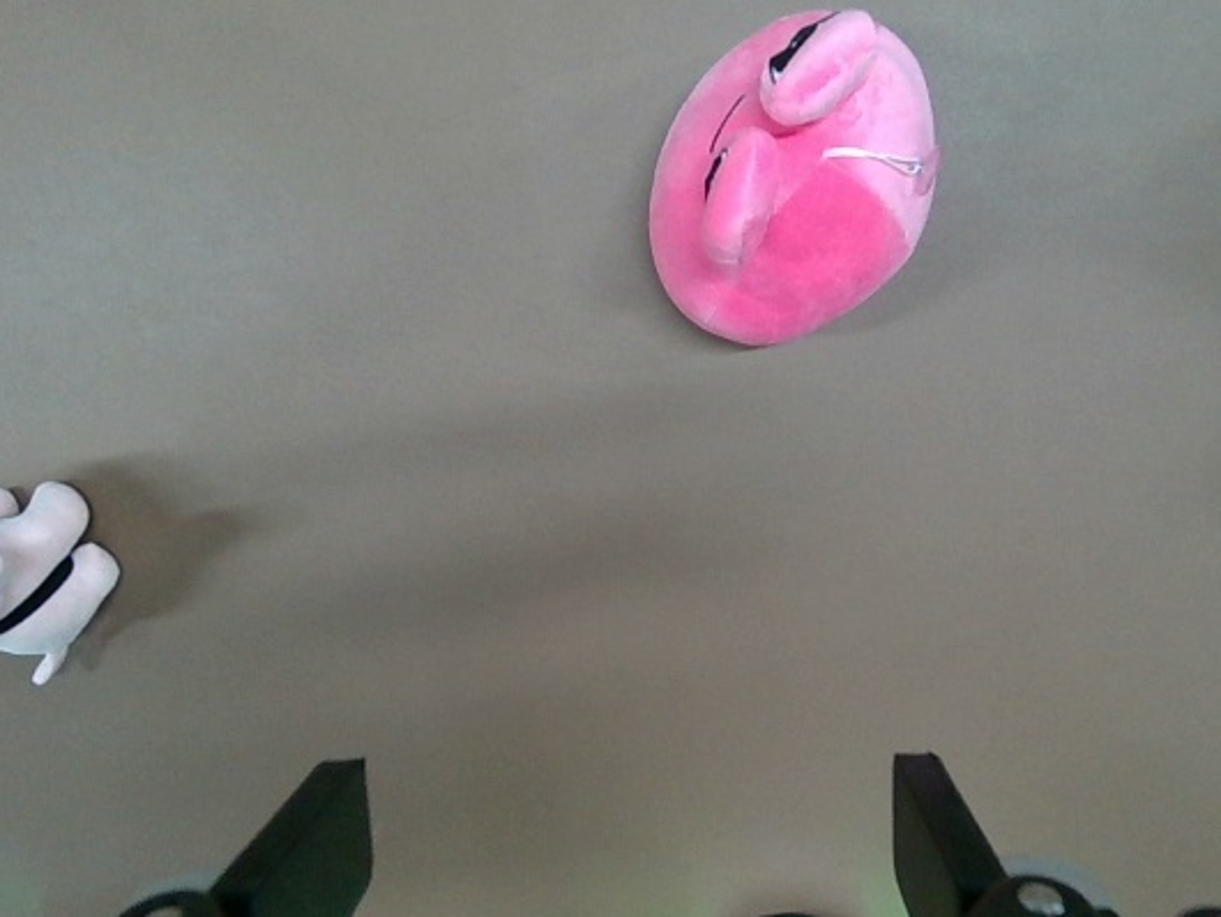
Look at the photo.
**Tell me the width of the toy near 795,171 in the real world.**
approx. 18.4 centimeters

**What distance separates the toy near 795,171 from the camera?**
approx. 43.6 centimeters

